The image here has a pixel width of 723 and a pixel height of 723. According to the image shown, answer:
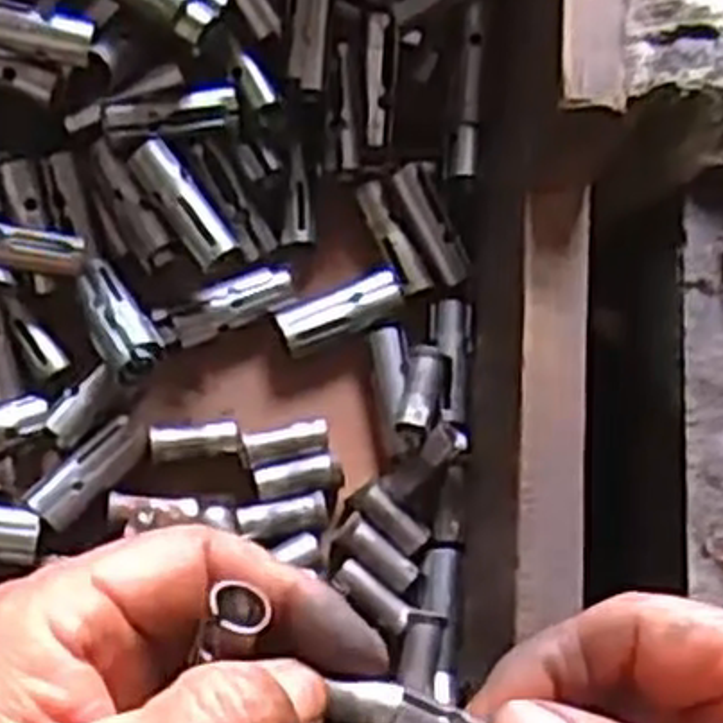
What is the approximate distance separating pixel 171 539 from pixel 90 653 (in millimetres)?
29

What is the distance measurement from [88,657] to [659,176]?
22.3 centimetres

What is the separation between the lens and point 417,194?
364 millimetres

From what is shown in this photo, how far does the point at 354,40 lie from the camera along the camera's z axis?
1.210ft

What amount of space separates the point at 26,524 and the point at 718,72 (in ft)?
0.738

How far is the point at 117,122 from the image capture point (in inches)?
13.40

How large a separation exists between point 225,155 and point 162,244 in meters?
0.034

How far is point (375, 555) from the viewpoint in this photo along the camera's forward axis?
1.107ft

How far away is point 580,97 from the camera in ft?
1.023

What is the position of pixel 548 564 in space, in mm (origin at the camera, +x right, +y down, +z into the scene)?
(45, 49, 298)

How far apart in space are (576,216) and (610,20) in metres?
0.047

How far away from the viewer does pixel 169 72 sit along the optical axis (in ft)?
1.127

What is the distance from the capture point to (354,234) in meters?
0.373

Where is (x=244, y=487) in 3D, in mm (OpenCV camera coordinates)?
(-33, 35, 342)

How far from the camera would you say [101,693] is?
225 millimetres

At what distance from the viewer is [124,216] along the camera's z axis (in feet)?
1.130

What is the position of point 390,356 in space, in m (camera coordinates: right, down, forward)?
(0.008, -0.001, 0.355)
